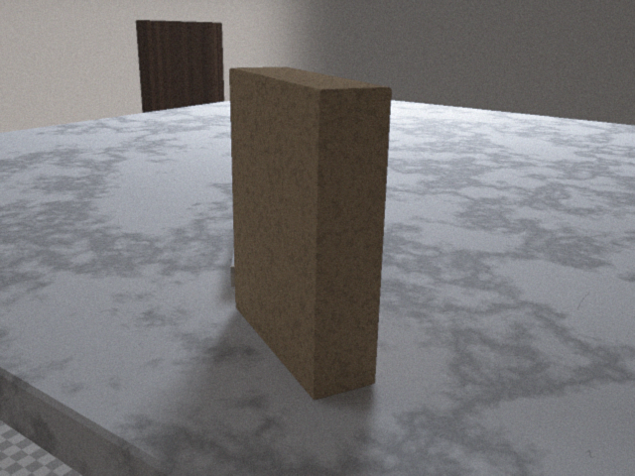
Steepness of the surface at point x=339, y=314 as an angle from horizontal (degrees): 90°
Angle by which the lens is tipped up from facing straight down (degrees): 70°
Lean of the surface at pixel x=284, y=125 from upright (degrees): 0°
